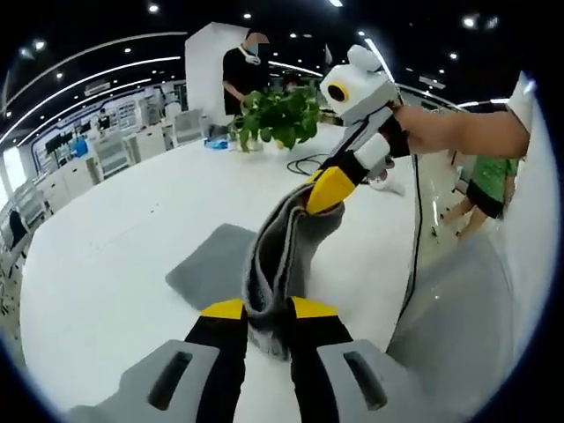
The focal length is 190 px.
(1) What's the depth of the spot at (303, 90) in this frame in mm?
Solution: About 598 millimetres.
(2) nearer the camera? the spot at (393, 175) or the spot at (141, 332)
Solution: The spot at (141, 332).
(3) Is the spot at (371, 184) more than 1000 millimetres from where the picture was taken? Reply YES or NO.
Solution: NO.
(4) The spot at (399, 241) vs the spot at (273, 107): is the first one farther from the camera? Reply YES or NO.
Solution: NO.
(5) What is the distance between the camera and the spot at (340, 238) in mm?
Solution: About 372 millimetres.
